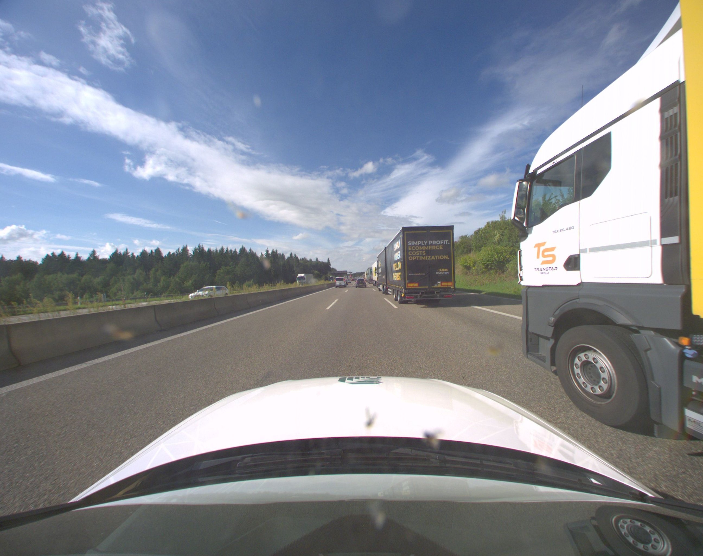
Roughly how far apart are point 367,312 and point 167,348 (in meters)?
7.54

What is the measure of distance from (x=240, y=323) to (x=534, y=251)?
924cm

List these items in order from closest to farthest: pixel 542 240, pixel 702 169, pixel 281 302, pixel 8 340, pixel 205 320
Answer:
pixel 702 169
pixel 542 240
pixel 8 340
pixel 205 320
pixel 281 302

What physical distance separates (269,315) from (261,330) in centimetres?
386

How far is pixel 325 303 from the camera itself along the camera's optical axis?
16722 mm

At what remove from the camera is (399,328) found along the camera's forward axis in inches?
313

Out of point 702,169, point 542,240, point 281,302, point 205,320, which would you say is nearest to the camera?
point 702,169

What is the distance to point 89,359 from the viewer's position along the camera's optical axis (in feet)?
17.9

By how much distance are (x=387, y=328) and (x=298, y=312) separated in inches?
234

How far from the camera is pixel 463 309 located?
1182 centimetres

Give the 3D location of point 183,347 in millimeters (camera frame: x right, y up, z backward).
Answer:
(-4136, -1681, -6286)

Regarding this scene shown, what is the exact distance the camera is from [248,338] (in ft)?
23.1

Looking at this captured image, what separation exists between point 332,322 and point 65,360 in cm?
657

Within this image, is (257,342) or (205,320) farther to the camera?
(205,320)

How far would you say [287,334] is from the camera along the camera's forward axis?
7.56 metres

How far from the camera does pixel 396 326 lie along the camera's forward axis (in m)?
8.39

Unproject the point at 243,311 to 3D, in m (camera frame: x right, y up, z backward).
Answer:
(-5.78, -1.79, -13.50)

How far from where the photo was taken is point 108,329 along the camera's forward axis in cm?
699

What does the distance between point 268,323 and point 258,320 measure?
1089mm

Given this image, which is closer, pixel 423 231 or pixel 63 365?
pixel 63 365

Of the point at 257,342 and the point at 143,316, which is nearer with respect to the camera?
the point at 257,342

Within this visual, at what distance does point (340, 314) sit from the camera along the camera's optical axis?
11.2m

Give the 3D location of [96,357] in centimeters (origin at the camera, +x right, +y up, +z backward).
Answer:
(-548, -170, -556)
